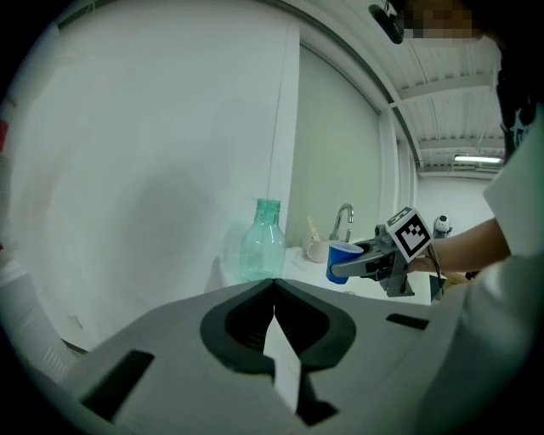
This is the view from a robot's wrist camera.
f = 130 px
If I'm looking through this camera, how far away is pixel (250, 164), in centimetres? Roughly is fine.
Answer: 42 centimetres.
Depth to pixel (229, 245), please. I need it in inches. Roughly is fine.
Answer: 16 inches.
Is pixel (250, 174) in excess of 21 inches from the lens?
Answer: No.
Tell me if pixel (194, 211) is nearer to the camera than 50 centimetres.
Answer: Yes.
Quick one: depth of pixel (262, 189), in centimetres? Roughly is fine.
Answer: 45 centimetres.
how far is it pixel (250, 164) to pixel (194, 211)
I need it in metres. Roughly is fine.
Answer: 0.24 metres.
